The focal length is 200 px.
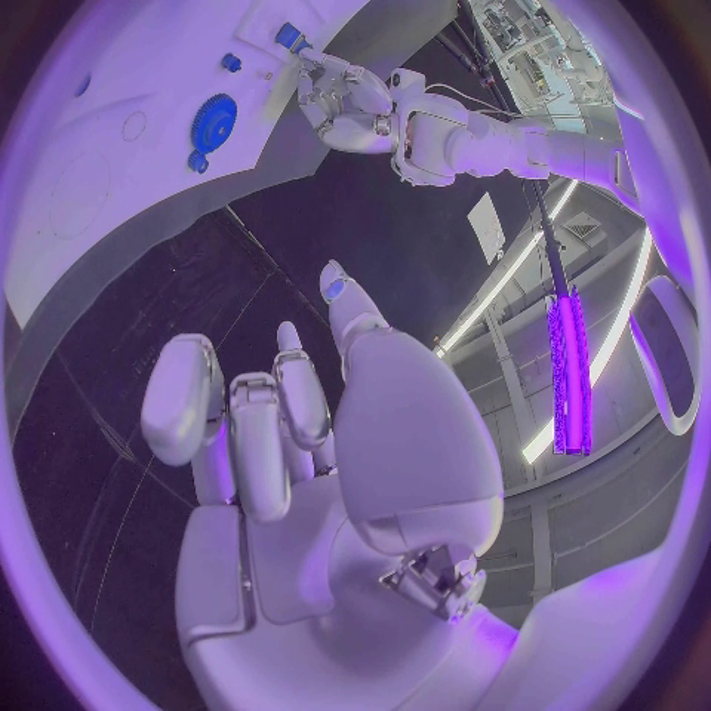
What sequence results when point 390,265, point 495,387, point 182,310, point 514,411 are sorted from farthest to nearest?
point 495,387 → point 514,411 → point 390,265 → point 182,310

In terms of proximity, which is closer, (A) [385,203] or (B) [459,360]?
(A) [385,203]

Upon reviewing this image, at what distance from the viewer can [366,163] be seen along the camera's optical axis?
74.2 centimetres

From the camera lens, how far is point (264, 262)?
838mm

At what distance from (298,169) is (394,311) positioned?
73.6 cm

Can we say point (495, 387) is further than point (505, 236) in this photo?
Yes

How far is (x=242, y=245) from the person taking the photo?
78.2cm

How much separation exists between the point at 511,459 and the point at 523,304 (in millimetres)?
1851

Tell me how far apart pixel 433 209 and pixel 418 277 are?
1.015ft

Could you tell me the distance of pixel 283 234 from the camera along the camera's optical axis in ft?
2.700

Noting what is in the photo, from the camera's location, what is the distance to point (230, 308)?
2.288ft

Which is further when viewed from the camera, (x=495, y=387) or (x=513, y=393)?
(x=495, y=387)

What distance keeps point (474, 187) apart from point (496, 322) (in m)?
1.978

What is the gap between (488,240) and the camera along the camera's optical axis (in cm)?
98.9

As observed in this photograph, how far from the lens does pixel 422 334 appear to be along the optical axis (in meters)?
1.132

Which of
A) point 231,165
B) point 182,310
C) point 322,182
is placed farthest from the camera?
point 322,182

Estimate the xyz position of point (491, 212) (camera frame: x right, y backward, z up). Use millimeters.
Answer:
(874, -933, 703)

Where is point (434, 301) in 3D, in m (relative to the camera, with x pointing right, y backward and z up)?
(0.490, -1.075, 0.244)

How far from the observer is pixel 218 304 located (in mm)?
668

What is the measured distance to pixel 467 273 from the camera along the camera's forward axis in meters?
1.043

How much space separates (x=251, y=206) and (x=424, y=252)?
2.872 ft

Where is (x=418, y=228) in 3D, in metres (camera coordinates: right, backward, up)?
(0.355, -0.917, 0.518)

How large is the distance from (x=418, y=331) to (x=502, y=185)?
38.67 inches
